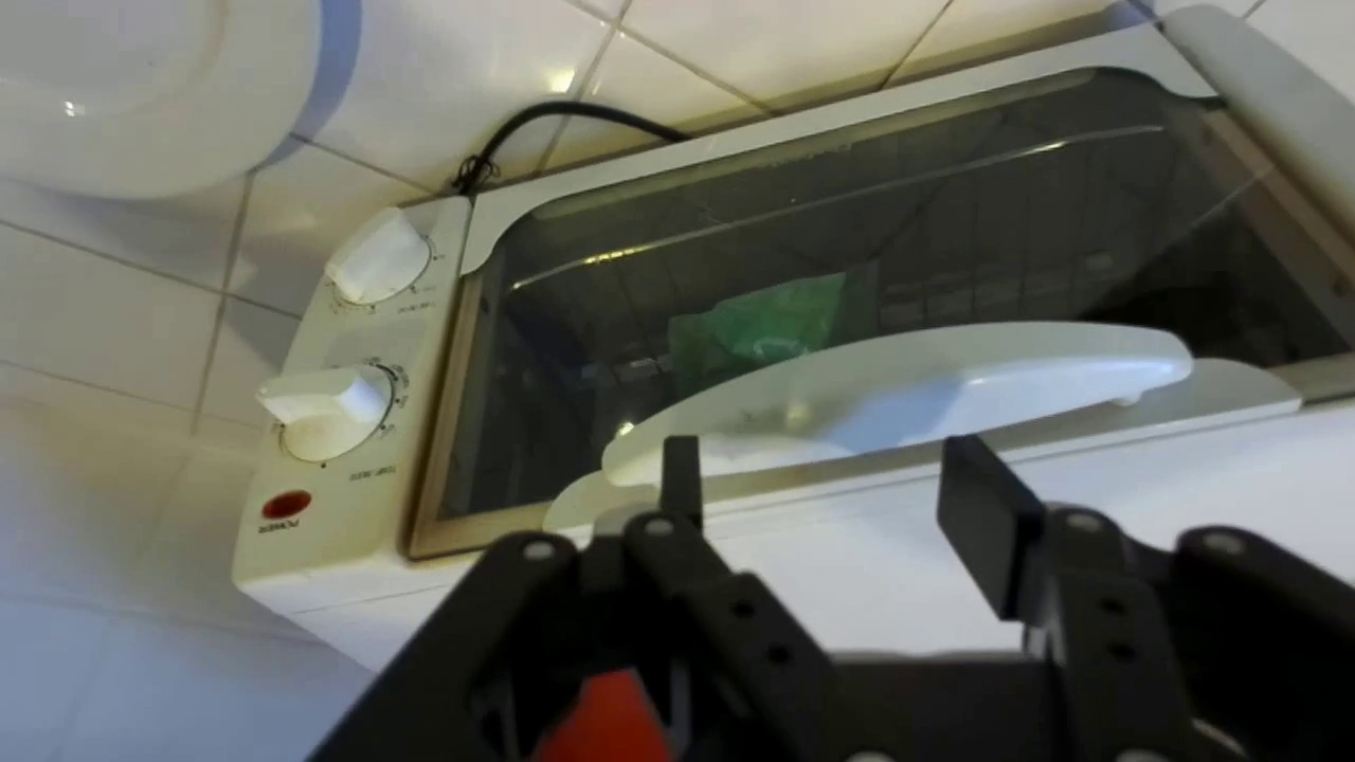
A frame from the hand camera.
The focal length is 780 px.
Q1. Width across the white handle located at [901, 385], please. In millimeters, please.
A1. 28 millimeters

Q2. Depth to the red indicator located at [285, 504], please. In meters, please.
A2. 0.244 meters

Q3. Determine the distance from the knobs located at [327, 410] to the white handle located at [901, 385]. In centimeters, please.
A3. 17.8 centimeters

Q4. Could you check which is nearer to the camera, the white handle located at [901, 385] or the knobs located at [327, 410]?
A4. the white handle

